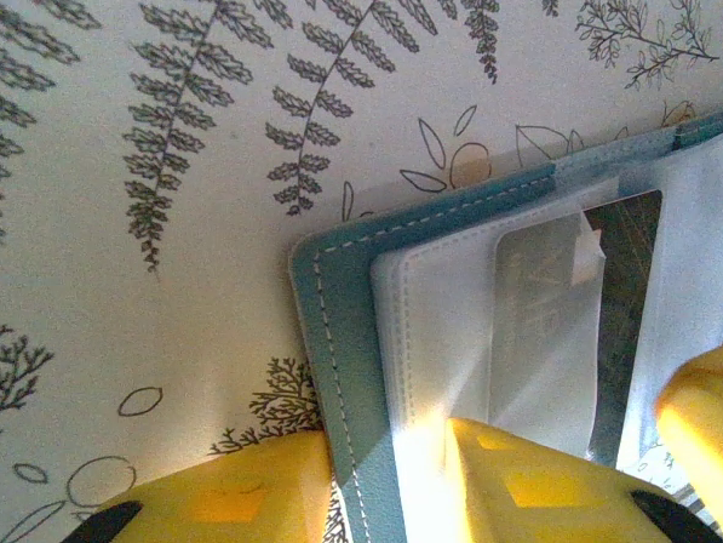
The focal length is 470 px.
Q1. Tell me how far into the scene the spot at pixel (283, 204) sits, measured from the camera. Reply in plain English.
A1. The spot at pixel (283, 204) appears at a camera distance of 7.4 centimetres.

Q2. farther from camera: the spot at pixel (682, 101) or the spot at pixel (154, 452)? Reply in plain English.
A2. When the spot at pixel (682, 101) and the spot at pixel (154, 452) are compared by camera distance, the farther is the spot at pixel (682, 101).

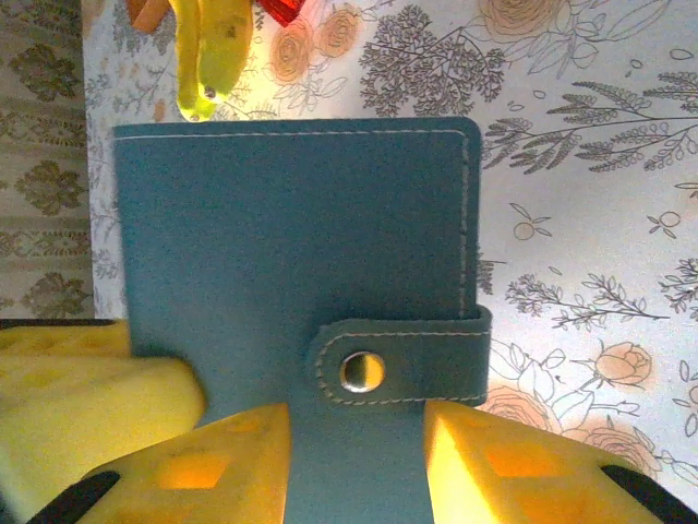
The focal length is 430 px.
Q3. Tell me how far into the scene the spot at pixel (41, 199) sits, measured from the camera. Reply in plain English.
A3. The spot at pixel (41, 199) appears at a camera distance of 52.6 centimetres.

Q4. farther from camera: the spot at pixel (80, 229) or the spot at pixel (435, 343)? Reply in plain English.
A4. When the spot at pixel (80, 229) and the spot at pixel (435, 343) are compared by camera distance, the farther is the spot at pixel (80, 229).

